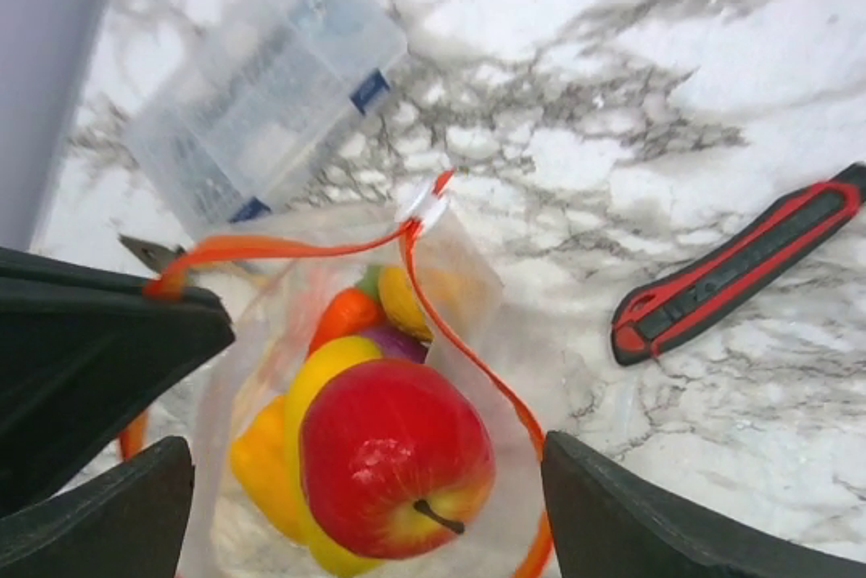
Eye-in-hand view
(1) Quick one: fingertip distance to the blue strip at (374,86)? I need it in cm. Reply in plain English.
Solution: It measures 33.9cm.
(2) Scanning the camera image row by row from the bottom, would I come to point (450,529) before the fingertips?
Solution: Yes.
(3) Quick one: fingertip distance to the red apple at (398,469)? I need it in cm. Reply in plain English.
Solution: It measures 7.6cm.
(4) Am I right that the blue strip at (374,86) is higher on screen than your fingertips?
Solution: Yes.
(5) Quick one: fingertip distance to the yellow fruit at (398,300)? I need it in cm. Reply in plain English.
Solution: It measures 19.9cm.
